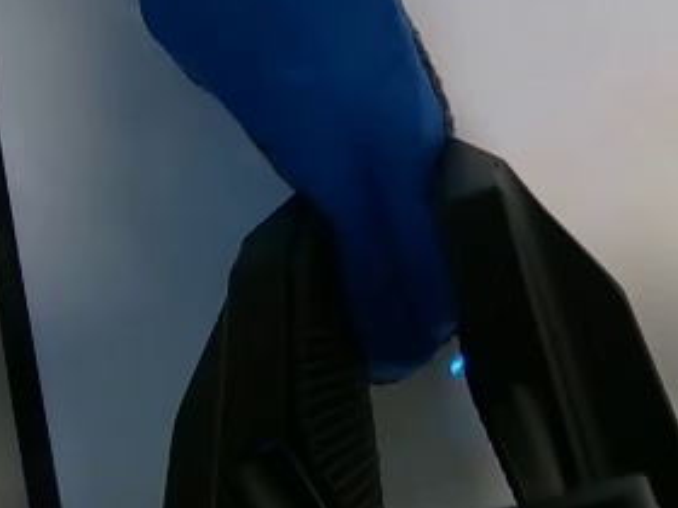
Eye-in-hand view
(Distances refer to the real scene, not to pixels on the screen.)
What distance separates the spot at x=594, y=448 from the spot at x=342, y=105? No need to be exact.
Answer:
6 cm
Distance of the eraser at x=301, y=66 from the lens? No need to be exact.
Answer:
13 cm
What is the distance between the camera and the spot at x=342, y=105? No need to be exact.
Answer:
13 cm
Check if the spot at x=306, y=134 is closer to camera than the spot at x=483, y=218. Reply YES or NO.
Answer:
NO
From where this photo was taken, how far away is the spot at x=214, y=49? No need to be exact.
Answer:
14 cm
The spot at x=291, y=134 closer than the spot at x=608, y=226? Reply YES or NO.
Answer:
YES
